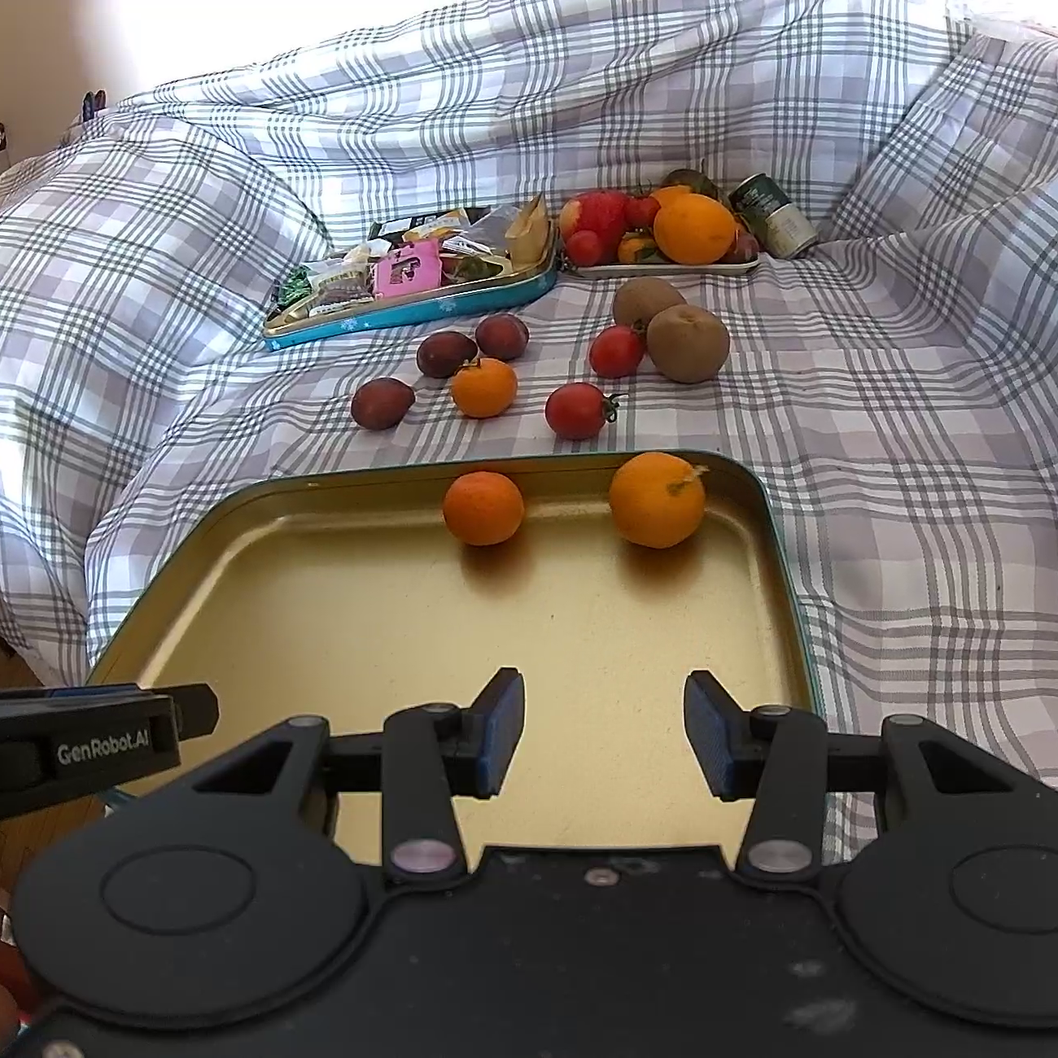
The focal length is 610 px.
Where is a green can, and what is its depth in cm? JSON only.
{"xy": [774, 216], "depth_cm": 55.4}
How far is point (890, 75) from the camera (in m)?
0.418
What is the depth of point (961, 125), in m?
0.364
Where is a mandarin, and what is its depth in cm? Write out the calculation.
Position in the image: (483, 387)
Opposite edges: (458, 408), (512, 368)
Size in pixels = sqrt((512 - 458)^2 + (408 - 368)^2) = 67 px
Real size: about 4.4 cm
Distance = focal length * real size / size in pixels = 610 * 4.4 / 67 = 40.1 cm
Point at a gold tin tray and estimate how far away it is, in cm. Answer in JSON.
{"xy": [786, 595], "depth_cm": 23.2}
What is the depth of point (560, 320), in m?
0.488
